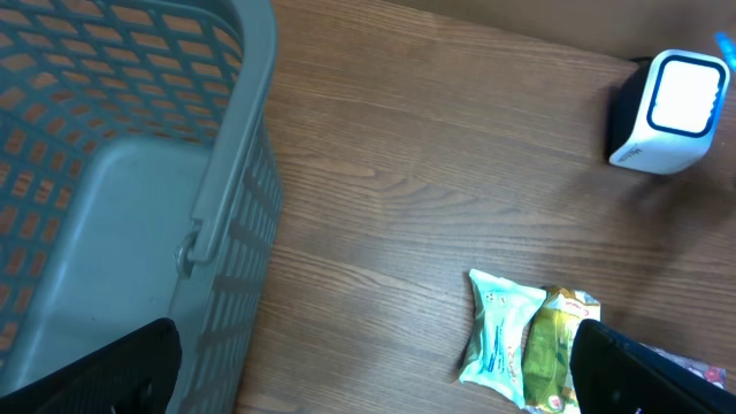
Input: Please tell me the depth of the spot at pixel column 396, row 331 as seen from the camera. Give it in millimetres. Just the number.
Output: 429
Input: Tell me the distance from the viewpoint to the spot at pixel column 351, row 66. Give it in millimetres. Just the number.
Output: 514
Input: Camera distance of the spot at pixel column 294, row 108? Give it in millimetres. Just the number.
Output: 496
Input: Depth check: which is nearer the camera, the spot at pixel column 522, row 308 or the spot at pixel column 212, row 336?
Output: spot at pixel column 212, row 336
